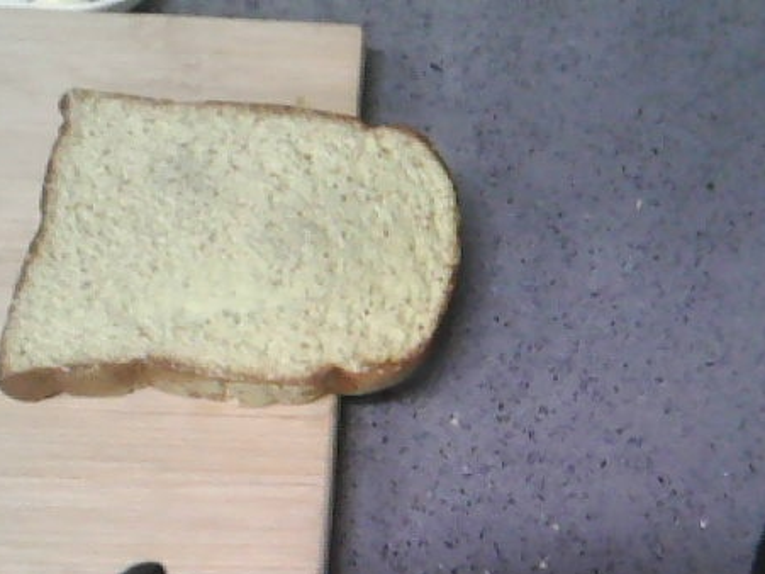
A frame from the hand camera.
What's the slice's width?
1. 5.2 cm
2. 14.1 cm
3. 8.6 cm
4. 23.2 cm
2.
